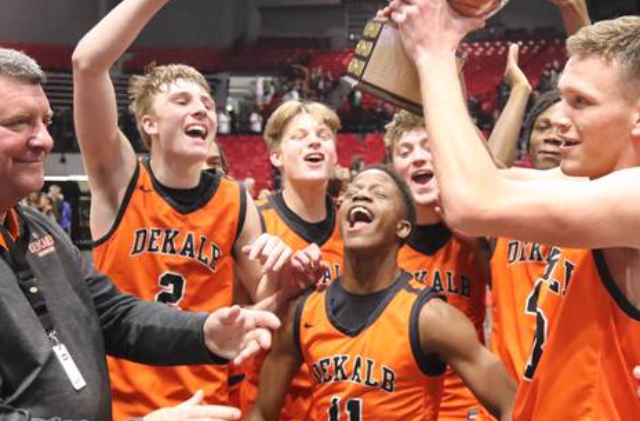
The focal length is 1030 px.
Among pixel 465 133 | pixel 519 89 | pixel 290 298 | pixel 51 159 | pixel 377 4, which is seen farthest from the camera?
pixel 377 4

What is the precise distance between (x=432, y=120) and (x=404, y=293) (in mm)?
1332

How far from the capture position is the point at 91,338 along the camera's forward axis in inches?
105

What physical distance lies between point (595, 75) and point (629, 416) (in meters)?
0.85

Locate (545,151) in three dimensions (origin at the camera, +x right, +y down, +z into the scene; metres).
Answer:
(0.95, -0.25, 4.33)

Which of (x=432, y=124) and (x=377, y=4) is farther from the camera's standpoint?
(x=377, y=4)

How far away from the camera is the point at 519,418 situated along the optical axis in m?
2.75

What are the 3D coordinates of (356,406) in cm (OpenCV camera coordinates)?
(12, 67, 350)

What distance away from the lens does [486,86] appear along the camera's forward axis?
2781 cm

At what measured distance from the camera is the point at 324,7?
107ft

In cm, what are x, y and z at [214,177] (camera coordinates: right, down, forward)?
(-42, -13, 414)

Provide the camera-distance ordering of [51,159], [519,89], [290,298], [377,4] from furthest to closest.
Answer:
[377,4] → [51,159] → [519,89] → [290,298]

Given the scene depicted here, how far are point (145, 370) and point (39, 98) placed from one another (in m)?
1.51

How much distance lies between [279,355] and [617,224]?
1725mm

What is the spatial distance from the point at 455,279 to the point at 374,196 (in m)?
0.73

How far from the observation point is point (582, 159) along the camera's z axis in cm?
258

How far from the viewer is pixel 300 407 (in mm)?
4054

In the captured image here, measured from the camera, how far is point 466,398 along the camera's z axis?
4114 mm

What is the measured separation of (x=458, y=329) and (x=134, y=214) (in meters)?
1.31

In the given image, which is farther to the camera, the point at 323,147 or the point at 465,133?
the point at 323,147

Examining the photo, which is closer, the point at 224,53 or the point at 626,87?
the point at 626,87

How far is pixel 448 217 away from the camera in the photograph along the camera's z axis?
2.35 metres

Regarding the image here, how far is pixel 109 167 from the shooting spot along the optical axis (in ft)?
12.7
